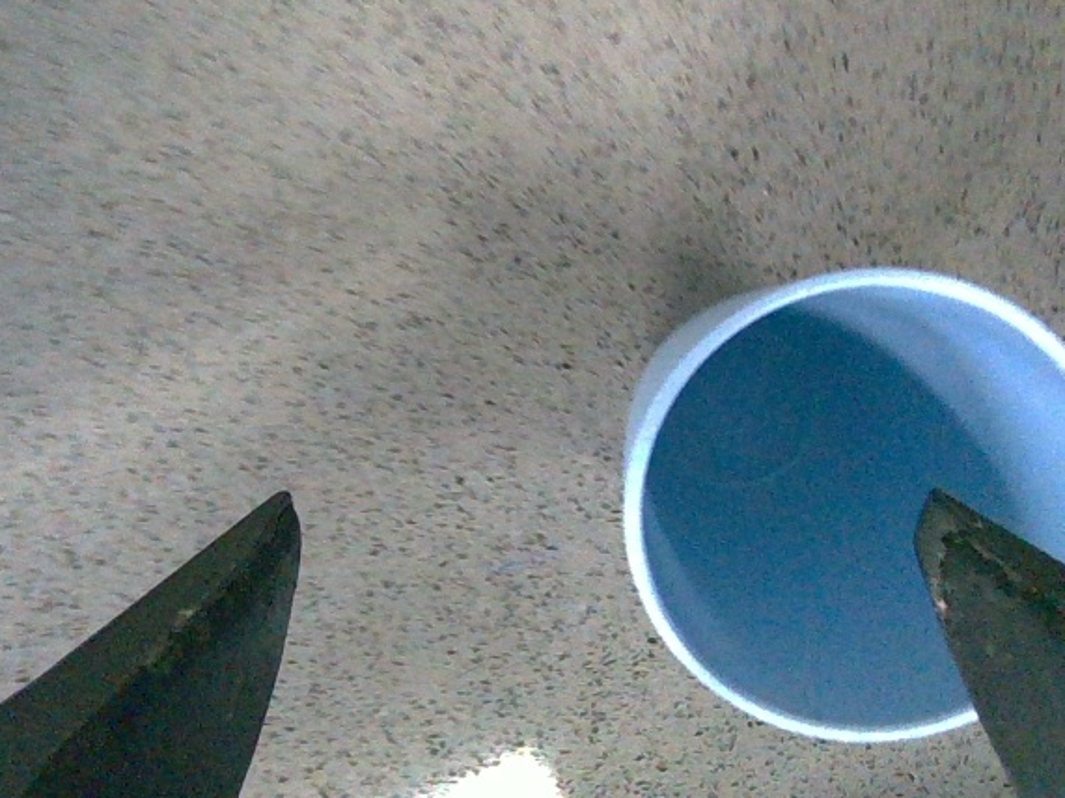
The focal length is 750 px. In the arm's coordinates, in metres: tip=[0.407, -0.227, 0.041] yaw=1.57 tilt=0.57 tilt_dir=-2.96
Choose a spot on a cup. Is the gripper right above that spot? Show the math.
Cup: at (801, 416)
Spot straight below the gripper: (599, 449)
Gap right in the picture ≈ 0.058 m
Gap up in the picture ≈ 0.011 m
Picture right, in the arm's axes = (cos(yaw), sin(yaw)) = (cos(1.57), sin(1.57)) = (0.001, 1.000)
Picture up, in the arm's axes = (-sin(yaw), cos(yaw)) = (-1.000, 0.001)
Move = gap right × picture right + gap up × picture up = 0.058 × (0.001, 1.000) + 0.011 × (-1.000, 0.001) = (-0.011, 0.058) m
Goal = tip + move = (0.407, -0.227) + (-0.011, 0.058) = (0.396, -0.169) m
Distance to move = √((-0.011)² + 0.058²) = 0.059 m
Lined up (within 0.02 m)? 0.059 ≥ 0.02, so no
